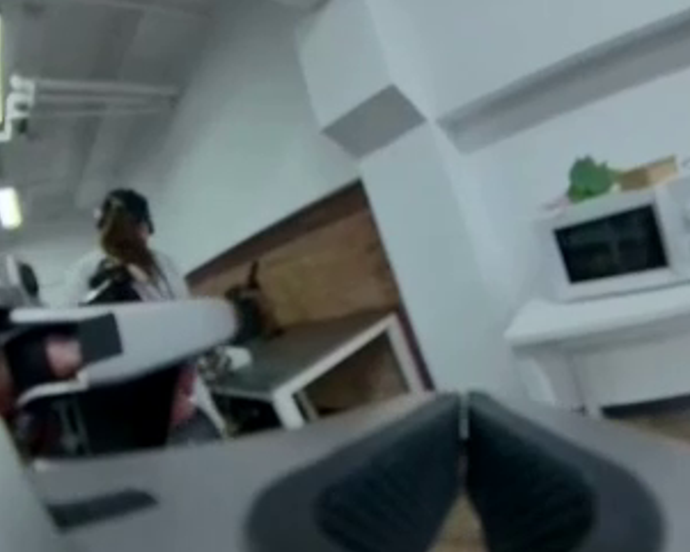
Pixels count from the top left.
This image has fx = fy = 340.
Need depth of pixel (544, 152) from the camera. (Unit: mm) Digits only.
1072
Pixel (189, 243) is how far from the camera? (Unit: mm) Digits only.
3083
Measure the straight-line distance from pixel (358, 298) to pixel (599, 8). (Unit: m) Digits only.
1.788
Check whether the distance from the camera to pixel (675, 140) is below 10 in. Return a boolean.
False
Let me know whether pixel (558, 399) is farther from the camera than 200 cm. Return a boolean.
False
